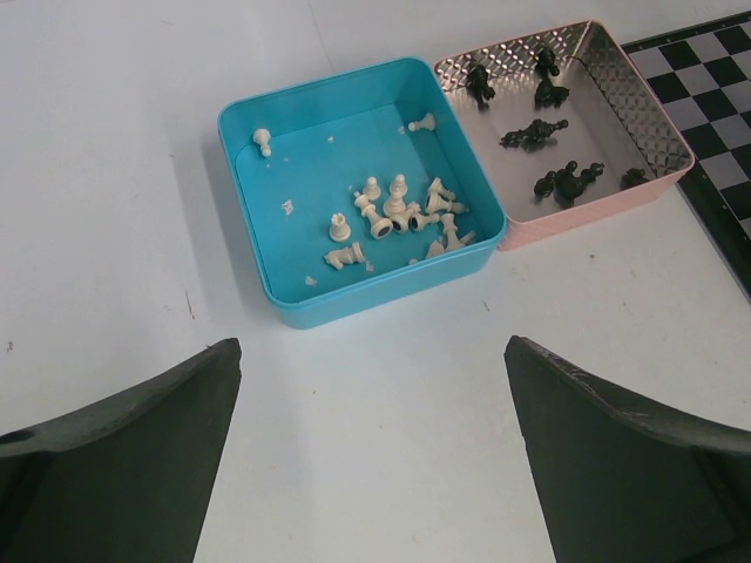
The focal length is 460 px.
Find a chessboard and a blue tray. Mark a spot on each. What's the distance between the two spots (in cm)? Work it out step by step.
Chessboard: pixel (697, 67), depth ≈ 44.1 cm
Blue tray: pixel (337, 128), depth ≈ 42.4 cm
Difference across the image ≈ 35.4 cm
Depth difference = 44.1 - 42.4 = 1.7 cm
Straight-line distance = √(difference across the image² + depth difference²) = √(35.4² + 1.7²) = 35.4 cm
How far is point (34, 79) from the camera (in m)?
0.441
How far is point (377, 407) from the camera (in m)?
0.345
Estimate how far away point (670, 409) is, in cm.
8.5
